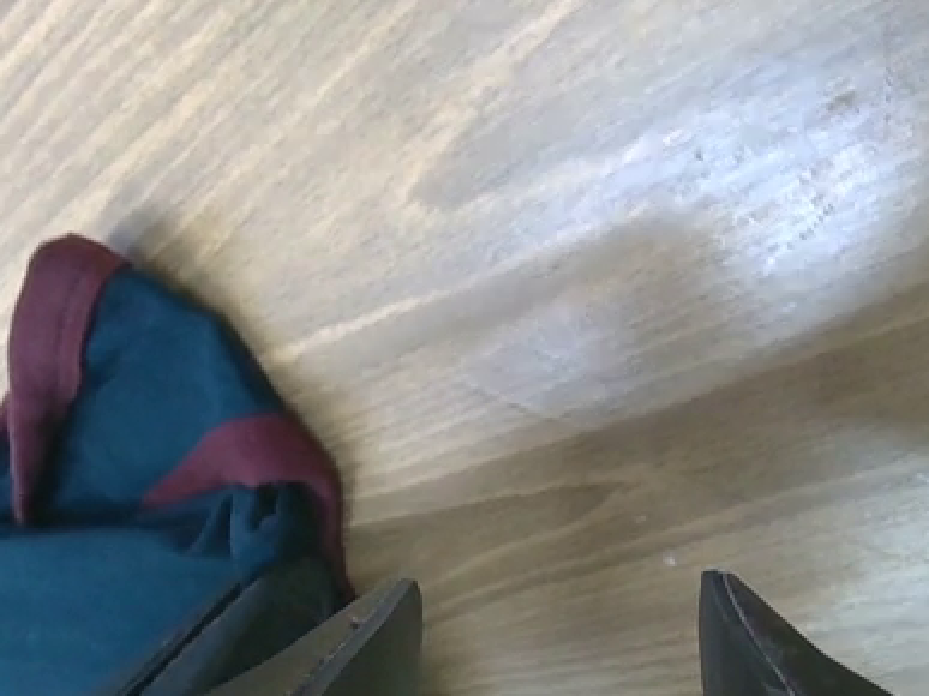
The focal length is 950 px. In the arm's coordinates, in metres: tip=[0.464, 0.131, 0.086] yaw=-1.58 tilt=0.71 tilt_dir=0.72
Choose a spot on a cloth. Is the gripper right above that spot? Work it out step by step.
Cloth: pixel (140, 476)
Spot straight below the gripper: (698, 485)
Offset right in the image ≈ -0.164 m
Offset up in the image ≈ -0.022 m
Image right, in the arm's axes = (cos(yaw), sin(yaw)) = (cos(-1.58), sin(-1.58)) = (-0.009, -1.000)
Image up, in the arm's axes = (-sin(yaw), cos(yaw)) = (1.000, -0.009)
Move = offset right × image right + offset up × image up = -0.164 × (-0.009, -1.000) + (-0.022) × (1.000, -0.009) = (-0.021, 0.164) m
Goal = tip + move = (0.464, 0.131) + (-0.021, 0.164) = (0.443, 0.295) m
Length of the move = √((-0.021)² + 0.164²) = 0.165 m
Lined up (within 0.02 m)? 0.165 ≥ 0.02, so no
